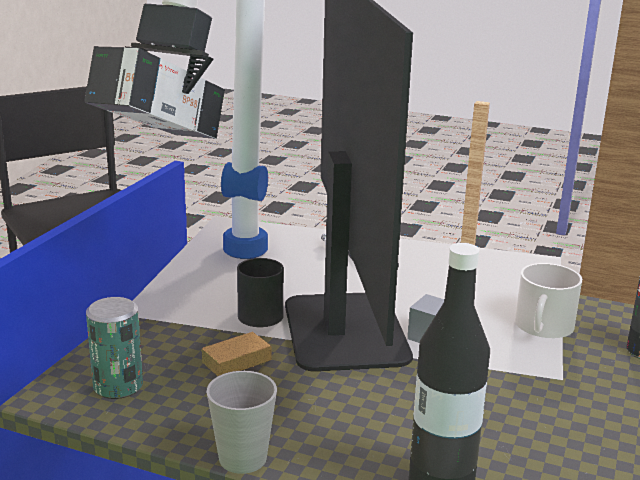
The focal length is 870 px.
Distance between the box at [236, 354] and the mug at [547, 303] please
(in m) 0.47
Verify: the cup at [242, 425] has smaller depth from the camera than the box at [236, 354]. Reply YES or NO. YES
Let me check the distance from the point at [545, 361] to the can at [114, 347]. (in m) 0.61
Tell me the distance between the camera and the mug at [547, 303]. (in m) 1.31
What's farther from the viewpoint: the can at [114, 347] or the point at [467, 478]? can at [114, 347]
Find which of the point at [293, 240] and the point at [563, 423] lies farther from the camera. point at [293, 240]
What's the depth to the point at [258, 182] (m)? 1.51
